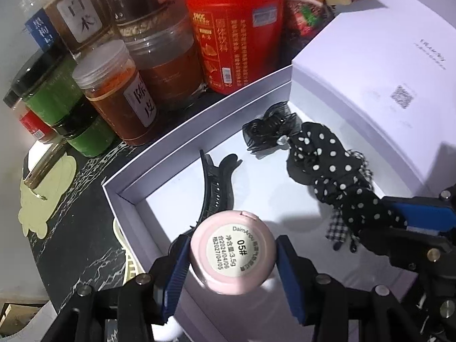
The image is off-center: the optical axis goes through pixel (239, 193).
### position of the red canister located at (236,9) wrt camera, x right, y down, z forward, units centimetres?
(-0.1, -15.0, 12.7)

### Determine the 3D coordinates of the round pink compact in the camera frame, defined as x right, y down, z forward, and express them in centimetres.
(-0.2, 3.1, 10.3)

